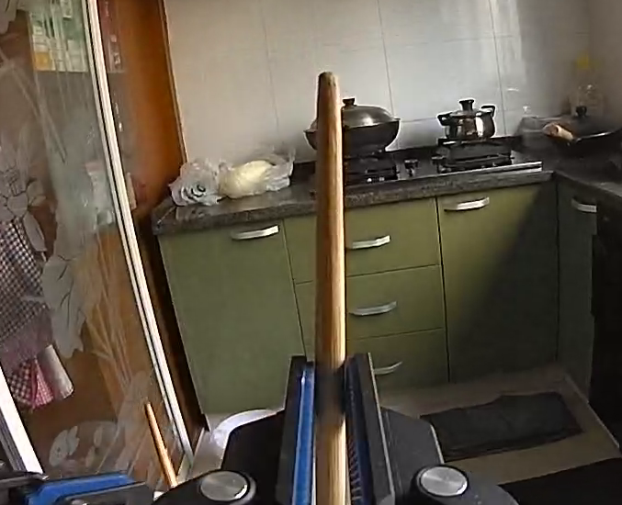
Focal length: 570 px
What is the distance between the camera and the point at (x=244, y=296)? Tell me briefly.
5.9 ft, roughly.
Give me the depth of the point at (x=100, y=126). Tell me briefly.
Depth: 4.7 ft.
Work out how far the upright chopstick at (x=327, y=275) is from the camera's viewpoint. Tell me briefly.
Depth: 0.4 ft.
what is distance between the point at (x=270, y=351) and the point at (x=203, y=136)
Tell me briefly.
Just about 3.0 ft.
whether the point at (x=565, y=463) is farther from the viewer than the point at (x=270, y=351)
Yes or no?
No.
Estimate the distance between the camera and the point at (x=203, y=136). Tell me briefly.
About 7.2 ft.
Judge whether the point at (x=439, y=85) lies more than 4 ft away from the camera. Yes or no?
Yes.
Work out how far the point at (x=244, y=296) is from the point at (x=565, y=463). Tell me briefly.
approx 3.6 ft
